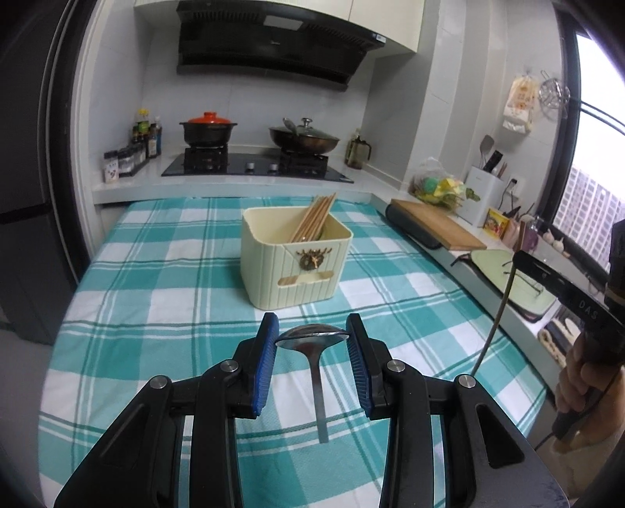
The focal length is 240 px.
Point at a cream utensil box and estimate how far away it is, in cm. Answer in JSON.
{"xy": [283, 274], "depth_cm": 34.4}
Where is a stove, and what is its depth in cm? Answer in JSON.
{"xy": [196, 161], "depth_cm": 80.6}
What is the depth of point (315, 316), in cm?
38.7
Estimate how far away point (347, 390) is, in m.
0.279
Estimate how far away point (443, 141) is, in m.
0.936
